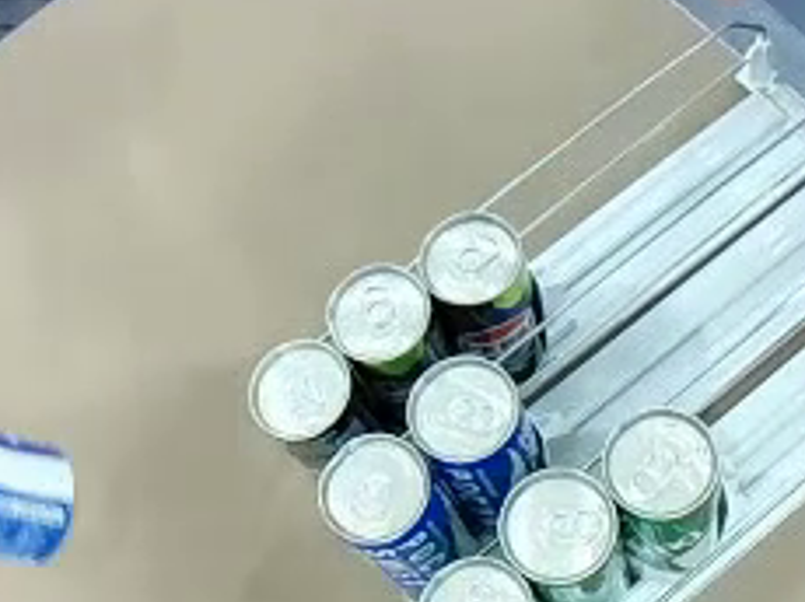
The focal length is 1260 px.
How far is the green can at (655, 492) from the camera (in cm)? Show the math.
Real size ≈ 4.6 cm
Endpoints: (616, 500), (719, 480)
Size in the image = √((719 − 616)² + (500 − 480)²) = 105 px
Distance from the camera = focal length × real size ÷ size in the image = 1260 × 4.6 ÷ 105 = 55.2 cm
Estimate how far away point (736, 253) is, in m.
0.732
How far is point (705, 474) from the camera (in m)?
0.547
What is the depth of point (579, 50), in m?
0.806
